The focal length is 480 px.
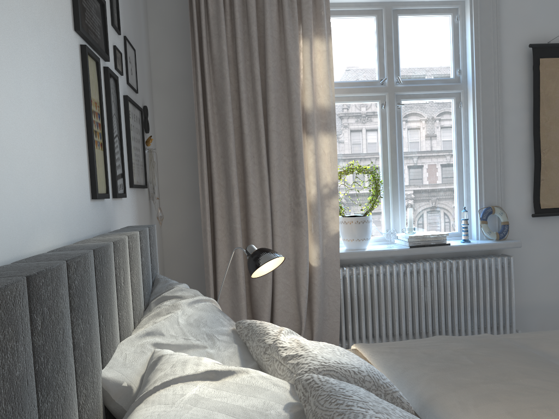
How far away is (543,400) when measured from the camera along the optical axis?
1.16 meters

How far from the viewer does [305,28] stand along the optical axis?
2.81 m

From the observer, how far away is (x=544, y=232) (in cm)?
328

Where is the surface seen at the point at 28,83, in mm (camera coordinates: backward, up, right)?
(-1148, 321, -595)

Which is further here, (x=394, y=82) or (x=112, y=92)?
(x=394, y=82)

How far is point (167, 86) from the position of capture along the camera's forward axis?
3.00 metres

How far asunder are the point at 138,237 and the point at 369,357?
89cm

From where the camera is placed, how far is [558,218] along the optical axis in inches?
129

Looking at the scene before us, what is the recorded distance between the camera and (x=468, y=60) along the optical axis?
3.21m

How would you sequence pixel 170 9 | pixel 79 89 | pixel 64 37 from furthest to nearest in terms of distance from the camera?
pixel 170 9
pixel 79 89
pixel 64 37

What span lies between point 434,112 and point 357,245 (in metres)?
1.08

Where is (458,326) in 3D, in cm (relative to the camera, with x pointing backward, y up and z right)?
(-316, -71, 117)

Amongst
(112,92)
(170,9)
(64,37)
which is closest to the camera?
(64,37)

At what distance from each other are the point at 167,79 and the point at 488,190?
220 cm

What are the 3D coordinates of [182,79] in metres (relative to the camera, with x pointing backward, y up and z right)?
(-3.01, 0.86, -0.60)

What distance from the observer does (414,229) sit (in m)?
3.10

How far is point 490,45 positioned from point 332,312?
2013mm

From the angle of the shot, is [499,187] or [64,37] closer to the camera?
[64,37]

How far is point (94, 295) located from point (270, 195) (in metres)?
1.87

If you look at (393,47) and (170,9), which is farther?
(393,47)

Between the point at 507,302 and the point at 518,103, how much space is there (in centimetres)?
132

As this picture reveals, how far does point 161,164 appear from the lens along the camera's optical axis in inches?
119

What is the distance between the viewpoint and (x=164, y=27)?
2.98m
